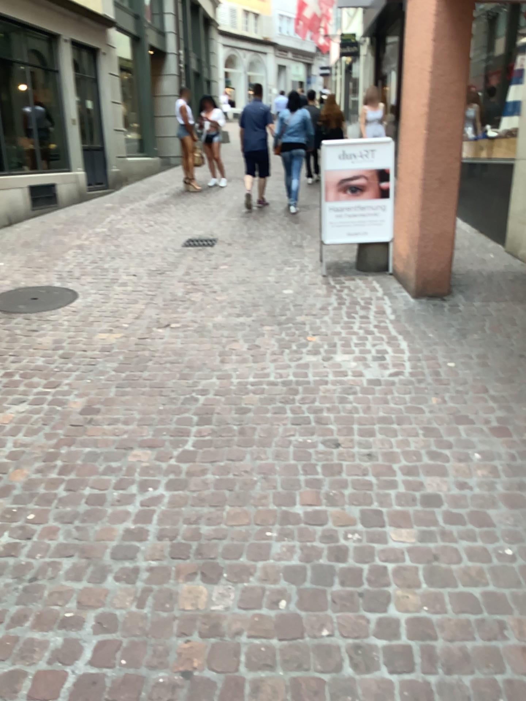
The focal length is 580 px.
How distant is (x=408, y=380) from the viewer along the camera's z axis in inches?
129

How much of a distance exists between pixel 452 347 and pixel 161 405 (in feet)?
6.04

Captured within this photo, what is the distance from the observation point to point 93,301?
481cm

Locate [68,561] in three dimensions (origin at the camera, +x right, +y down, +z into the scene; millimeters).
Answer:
(-703, 795, 2096)

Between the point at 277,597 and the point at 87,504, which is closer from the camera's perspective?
the point at 277,597

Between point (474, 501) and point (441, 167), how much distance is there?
282 cm

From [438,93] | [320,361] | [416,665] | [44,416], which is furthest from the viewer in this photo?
[438,93]

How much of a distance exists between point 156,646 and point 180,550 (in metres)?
0.42

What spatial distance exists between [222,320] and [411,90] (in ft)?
7.29

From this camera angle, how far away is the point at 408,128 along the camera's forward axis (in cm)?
441

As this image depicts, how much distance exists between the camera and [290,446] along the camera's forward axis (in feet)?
8.99

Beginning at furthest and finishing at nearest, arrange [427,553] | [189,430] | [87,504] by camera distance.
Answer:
1. [189,430]
2. [87,504]
3. [427,553]

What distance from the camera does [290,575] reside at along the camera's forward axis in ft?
6.59

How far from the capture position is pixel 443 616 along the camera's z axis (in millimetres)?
1821

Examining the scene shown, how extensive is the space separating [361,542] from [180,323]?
2.52m

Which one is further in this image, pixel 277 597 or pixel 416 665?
pixel 277 597

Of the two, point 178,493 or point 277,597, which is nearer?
point 277,597

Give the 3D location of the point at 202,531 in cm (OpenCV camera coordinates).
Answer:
(-23, 73, 223)

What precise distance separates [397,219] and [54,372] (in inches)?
115

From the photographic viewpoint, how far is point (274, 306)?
4520mm

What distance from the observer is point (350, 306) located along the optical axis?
14.5 ft

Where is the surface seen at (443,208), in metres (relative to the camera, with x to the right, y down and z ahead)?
(1.39, -1.03, 4.39)

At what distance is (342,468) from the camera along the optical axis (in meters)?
2.56
